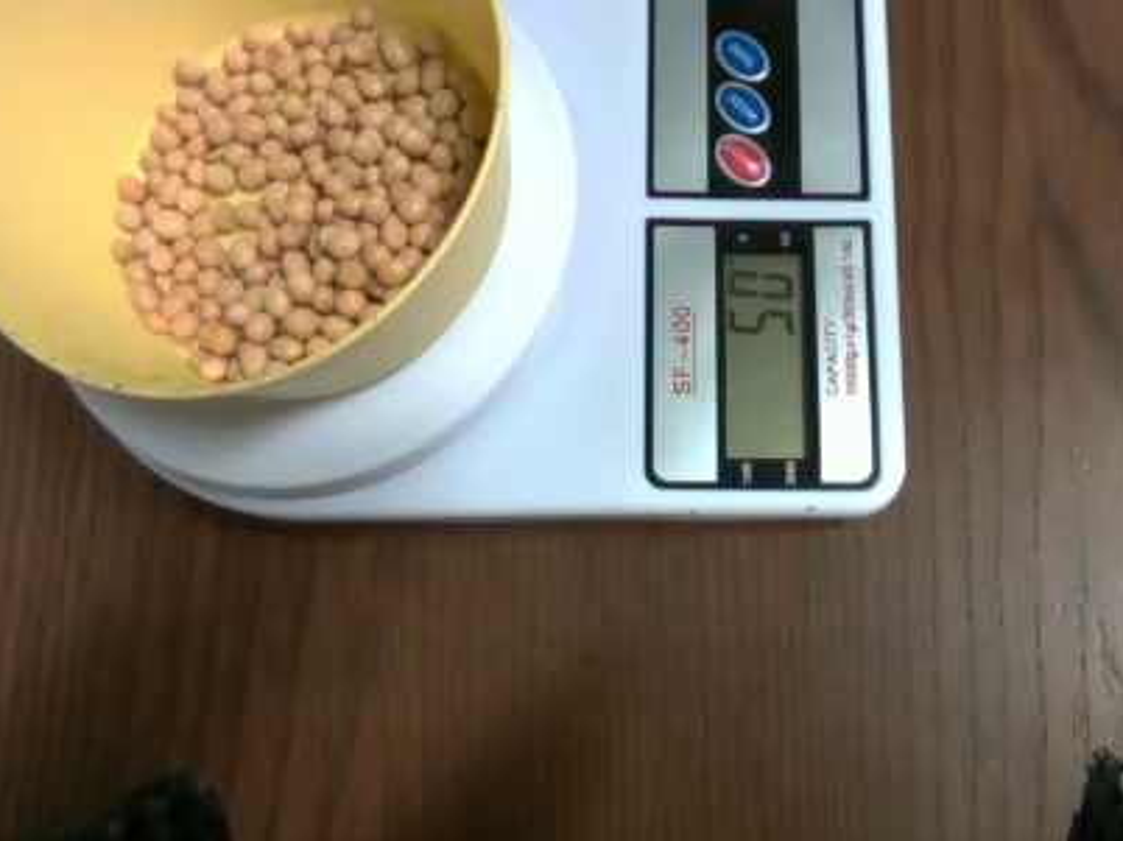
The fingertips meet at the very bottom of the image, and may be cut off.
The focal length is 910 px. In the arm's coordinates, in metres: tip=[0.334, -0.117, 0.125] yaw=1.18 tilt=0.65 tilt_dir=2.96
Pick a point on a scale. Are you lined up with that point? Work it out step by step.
Scale: pixel (562, 350)
Going straight down, the gripper lands at: (727, 739)
Gap right in the image ≈ -0.038 m
Gap up in the image ≈ 0.092 m
Image right, in the arm's axes = (cos(yaw), sin(yaw)) = (cos(1.18), sin(1.18)) = (0.381, 0.925)
Image up, in the arm's axes = (-sin(yaw), cos(yaw)) = (-0.925, 0.381)
Move = gap right * image right + gap up * image up = -0.038 * (0.381, 0.925) + 0.092 * (-0.925, 0.381) = (-0.100, 0.000) m
Target = tip + move = (0.334, -0.117) + (-0.100, 0.000) = (0.234, -0.117) m
Distance to move = sqrt((-0.100)^2 + 0.000^2) = 0.100 m
Lined up (within 0.02 m)? 0.100 >= 0.02, so no
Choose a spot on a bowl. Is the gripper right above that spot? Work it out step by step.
Bowl: pixel (32, 169)
Going straight down, the gripper lands at: (727, 739)
Gap right in the image ≈ -0.144 m
Gap up in the image ≈ 0.121 m
Image right, in the arm's axes = (cos(yaw), sin(yaw)) = (cos(1.18), sin(1.18)) = (0.381, 0.925)
Image up, in the arm's axes = (-sin(yaw), cos(yaw)) = (-0.925, 0.381)
Move = gap right * image right + gap up * image up = -0.144 * (0.381, 0.925) + 0.121 * (-0.925, 0.381) = (-0.167, -0.087) m
Target = tip + move = (0.334, -0.117) + (-0.167, -0.087) = (0.167, -0.204) m
Distance to move = sqrt((-0.167)^2 + (-0.087)^2) = 0.188 m
Lined up (within 0.02 m)? 0.188 >= 0.02, so no
